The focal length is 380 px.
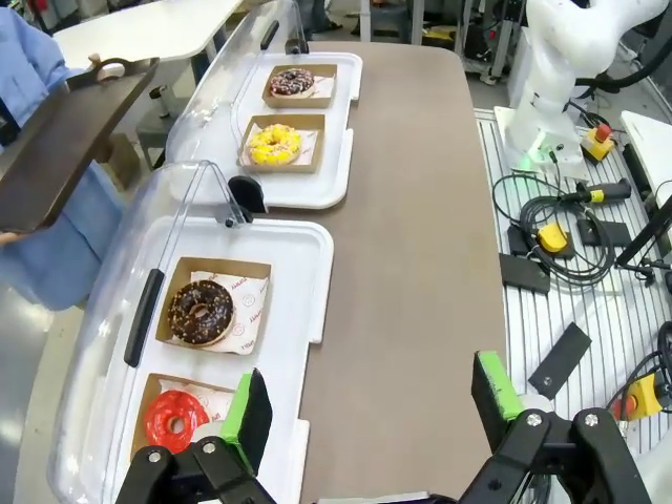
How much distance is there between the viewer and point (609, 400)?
53.4cm

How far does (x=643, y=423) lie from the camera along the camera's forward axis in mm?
492

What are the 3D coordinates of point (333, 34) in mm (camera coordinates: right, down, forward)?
(-11, -1747, 2633)

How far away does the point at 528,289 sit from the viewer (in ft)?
2.17

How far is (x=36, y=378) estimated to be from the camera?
1.30 metres

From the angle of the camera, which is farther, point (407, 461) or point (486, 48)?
point (486, 48)

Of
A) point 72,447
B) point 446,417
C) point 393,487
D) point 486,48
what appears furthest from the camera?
point 486,48

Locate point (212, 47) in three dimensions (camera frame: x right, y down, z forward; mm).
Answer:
(-447, -765, 1196)

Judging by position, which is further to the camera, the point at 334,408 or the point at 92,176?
the point at 92,176

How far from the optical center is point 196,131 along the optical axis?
0.48 metres

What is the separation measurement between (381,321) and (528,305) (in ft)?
1.11

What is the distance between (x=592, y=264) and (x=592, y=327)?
124 millimetres

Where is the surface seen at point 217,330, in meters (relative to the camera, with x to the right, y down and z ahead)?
(-0.151, 0.095, 0.470)

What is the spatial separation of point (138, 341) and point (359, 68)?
0.71 meters

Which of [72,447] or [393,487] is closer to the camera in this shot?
[72,447]

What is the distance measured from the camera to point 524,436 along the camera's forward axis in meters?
0.09

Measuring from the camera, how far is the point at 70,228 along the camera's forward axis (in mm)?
681

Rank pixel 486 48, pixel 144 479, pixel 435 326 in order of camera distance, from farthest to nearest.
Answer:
pixel 486 48 → pixel 435 326 → pixel 144 479

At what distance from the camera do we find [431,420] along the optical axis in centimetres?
43.2

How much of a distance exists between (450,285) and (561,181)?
0.50 metres

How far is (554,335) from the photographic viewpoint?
61.6cm

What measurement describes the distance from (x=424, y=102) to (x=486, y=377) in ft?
2.36

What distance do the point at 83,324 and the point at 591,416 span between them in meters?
0.44
